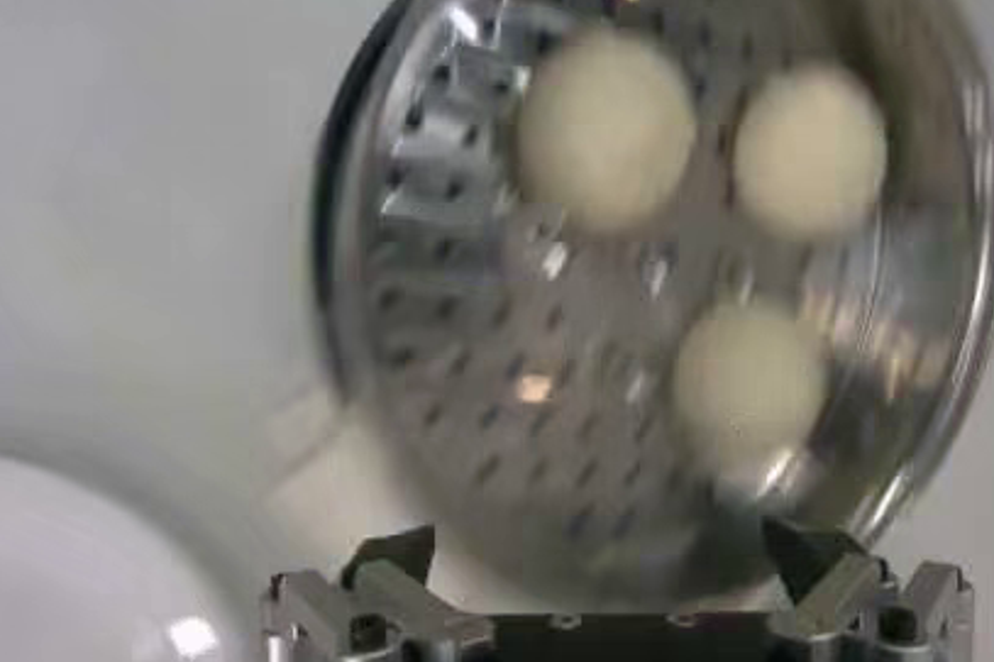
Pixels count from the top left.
**how wide the smooth cream-white dough bun @ x=606, y=123 is? Tell me briefly.**
About 7.0 centimeters, judging by the image.

**distance from camera to the smooth cream-white dough bun @ x=606, y=123? Tell me briefly.**
Looks like 31.5 centimeters.

